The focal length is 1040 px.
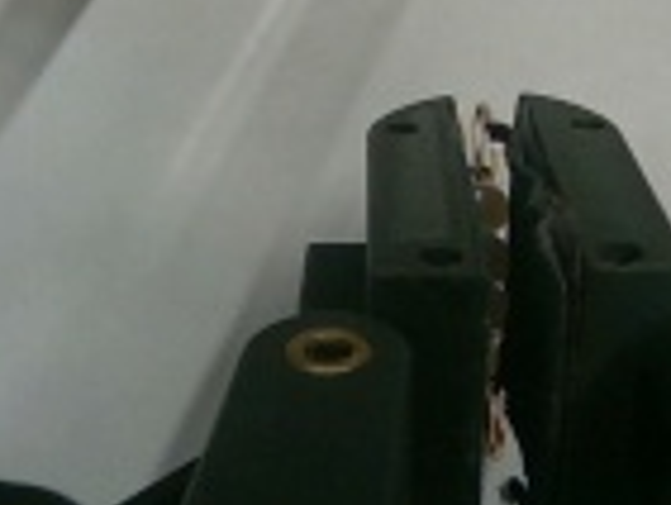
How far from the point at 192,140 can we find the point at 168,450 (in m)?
0.039

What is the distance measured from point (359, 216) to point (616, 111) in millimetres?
36

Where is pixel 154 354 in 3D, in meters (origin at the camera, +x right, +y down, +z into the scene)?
(-0.021, 0.012, 0.124)

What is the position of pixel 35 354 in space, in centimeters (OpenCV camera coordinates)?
(-3.5, 1.2, 12.4)

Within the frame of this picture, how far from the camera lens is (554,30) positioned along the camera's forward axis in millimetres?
136

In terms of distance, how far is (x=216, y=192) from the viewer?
0.131 meters

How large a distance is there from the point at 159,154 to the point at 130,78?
1.2 cm

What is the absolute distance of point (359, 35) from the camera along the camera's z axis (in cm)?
13.8

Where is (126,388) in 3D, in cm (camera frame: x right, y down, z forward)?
(-2.4, 1.5, 12.2)

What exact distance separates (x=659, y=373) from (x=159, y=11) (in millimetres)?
92

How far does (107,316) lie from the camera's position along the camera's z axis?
0.412 feet

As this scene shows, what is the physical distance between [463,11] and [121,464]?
0.072 meters

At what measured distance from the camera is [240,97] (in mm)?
135

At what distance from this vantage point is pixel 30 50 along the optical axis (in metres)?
0.139

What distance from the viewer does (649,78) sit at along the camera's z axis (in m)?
0.133

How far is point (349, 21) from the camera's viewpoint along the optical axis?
0.455ft

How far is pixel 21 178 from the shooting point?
13.3 centimetres
